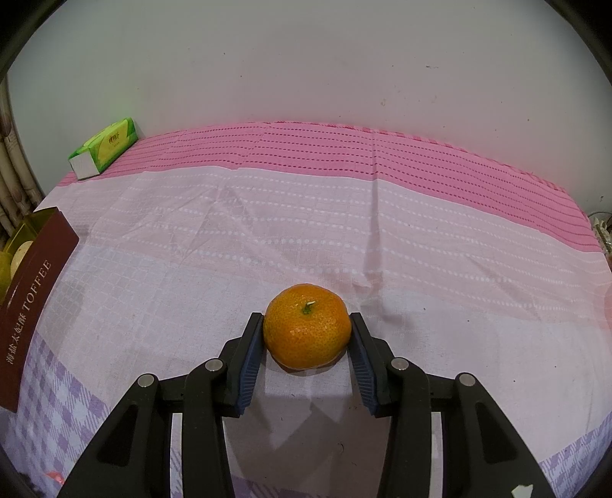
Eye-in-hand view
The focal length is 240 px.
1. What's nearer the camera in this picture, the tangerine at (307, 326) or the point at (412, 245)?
The tangerine at (307, 326).
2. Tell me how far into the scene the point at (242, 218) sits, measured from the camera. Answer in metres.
About 0.178 m.
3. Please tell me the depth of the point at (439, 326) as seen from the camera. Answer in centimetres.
About 11.4 cm.
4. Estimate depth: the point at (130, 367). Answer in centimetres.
About 10.2 cm.
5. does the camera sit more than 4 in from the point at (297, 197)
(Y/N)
Y.
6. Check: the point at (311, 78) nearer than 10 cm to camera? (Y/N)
N.
